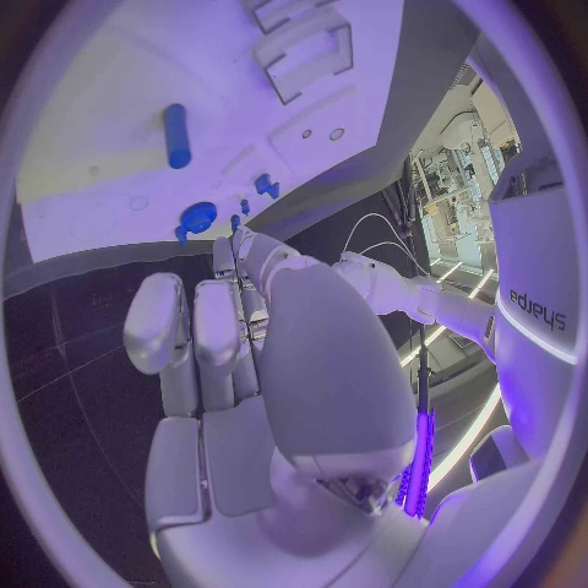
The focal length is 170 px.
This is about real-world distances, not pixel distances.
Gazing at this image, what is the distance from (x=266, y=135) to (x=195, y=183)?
10.0 centimetres

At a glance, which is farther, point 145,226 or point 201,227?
point 201,227

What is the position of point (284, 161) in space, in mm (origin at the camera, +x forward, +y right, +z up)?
(213, -5, 155)

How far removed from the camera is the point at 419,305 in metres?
0.38

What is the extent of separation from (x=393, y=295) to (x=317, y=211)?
352 millimetres

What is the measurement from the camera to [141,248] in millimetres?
221

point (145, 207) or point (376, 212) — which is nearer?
point (145, 207)

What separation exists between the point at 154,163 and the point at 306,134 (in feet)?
0.58

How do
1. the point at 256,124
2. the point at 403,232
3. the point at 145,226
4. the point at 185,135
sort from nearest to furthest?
1. the point at 185,135
2. the point at 256,124
3. the point at 145,226
4. the point at 403,232

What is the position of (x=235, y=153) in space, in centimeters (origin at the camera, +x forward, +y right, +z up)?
(16.4, -6.2, 13.2)

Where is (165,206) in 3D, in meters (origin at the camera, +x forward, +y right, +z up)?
(0.178, -0.166, 0.095)

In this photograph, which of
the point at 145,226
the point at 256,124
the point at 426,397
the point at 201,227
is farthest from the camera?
the point at 426,397

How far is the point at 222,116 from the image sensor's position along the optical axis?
0.11 meters

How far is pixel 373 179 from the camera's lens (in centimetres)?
43.8

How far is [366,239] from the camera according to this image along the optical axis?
0.67 meters

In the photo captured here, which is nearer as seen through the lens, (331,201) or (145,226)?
(145,226)

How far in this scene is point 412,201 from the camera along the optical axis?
21.83 inches

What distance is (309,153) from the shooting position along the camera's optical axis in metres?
0.22

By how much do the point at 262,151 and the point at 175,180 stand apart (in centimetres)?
10.9

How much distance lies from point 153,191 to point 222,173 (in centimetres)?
8.8

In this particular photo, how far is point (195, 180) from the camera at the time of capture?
6.69 inches

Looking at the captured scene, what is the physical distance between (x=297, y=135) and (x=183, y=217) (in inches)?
7.37

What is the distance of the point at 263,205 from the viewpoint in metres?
0.34
